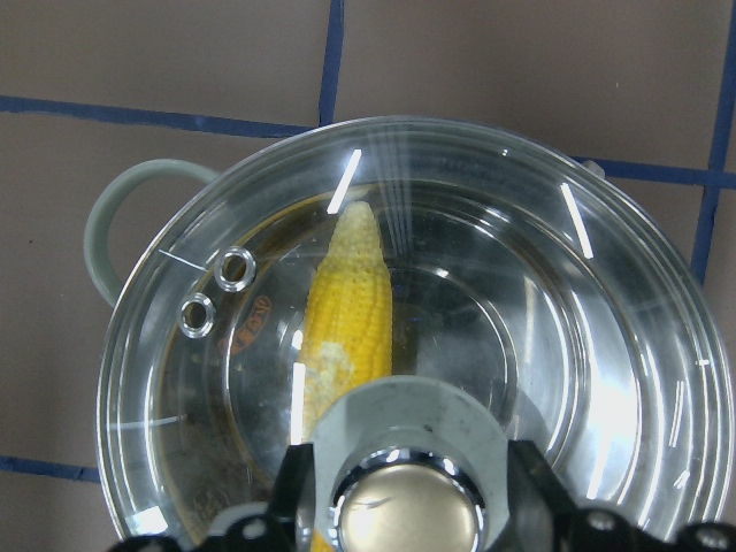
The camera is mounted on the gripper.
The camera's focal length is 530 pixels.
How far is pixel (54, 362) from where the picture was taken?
35.2 centimeters
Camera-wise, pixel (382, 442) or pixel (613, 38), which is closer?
pixel (382, 442)
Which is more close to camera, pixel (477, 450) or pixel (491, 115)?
pixel (477, 450)
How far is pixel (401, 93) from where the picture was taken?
33.0 centimeters
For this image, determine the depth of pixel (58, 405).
35.4 centimeters
